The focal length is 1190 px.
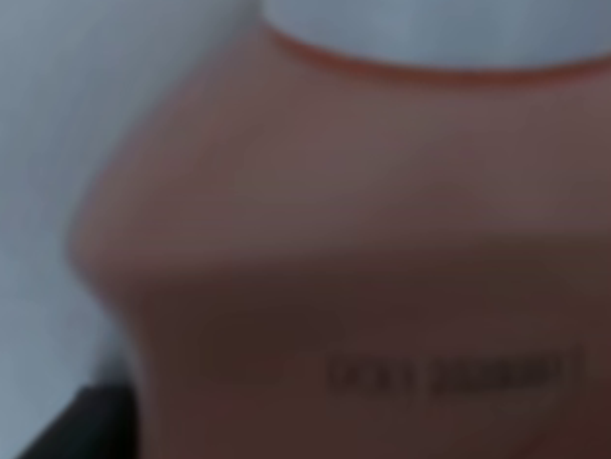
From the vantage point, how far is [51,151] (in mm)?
122

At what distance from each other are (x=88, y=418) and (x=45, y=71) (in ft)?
0.112

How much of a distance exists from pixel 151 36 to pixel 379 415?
0.149 feet

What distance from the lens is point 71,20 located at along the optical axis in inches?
4.58

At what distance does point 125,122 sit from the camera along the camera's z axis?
120 millimetres

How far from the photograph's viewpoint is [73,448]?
113 mm

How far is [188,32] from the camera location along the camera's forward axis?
4.57 inches

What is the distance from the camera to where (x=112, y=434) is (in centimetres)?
11.6

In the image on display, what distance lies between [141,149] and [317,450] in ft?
0.116

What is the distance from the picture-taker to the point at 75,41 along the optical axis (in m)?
0.117

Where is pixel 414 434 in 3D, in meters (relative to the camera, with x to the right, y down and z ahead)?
(0.009, 0.016, 0.094)

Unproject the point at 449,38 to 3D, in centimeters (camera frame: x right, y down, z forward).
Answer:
(1.3, -1.7, 10.2)

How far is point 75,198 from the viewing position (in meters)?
0.124
